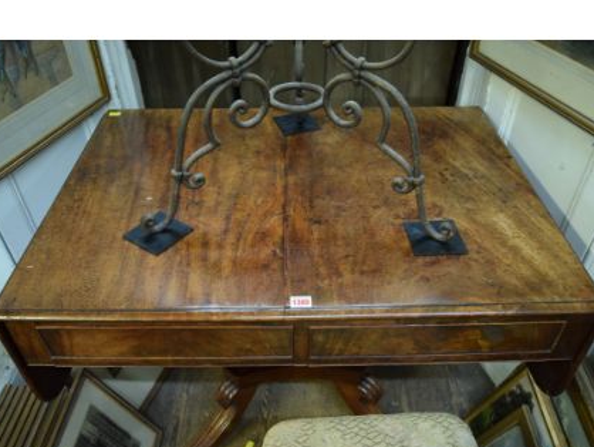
In camera coordinates, the square metal base plate @ [158, 238] has a depth of one hundred twelve centimetres.
The real-world distance between the mahogany sofa table @ [293, 254] and the dark picture frame leaning on floor @ [103, 439] is approximately sixty-four centimetres.
Measured from the camera, the dark picture frame leaning on floor @ [103, 439] is one hundred forty-two centimetres away.
The table drawer @ [171, 343] and the square metal base plate @ [158, 238] sit about eighteen centimetres from each other.
The estimated depth of the table drawer @ [171, 343] from the camera is one hundred five centimetres.
Taking the surface at [493, 321] as the reference, the surface at [303, 130] is farther away by thirty-nine centimetres.
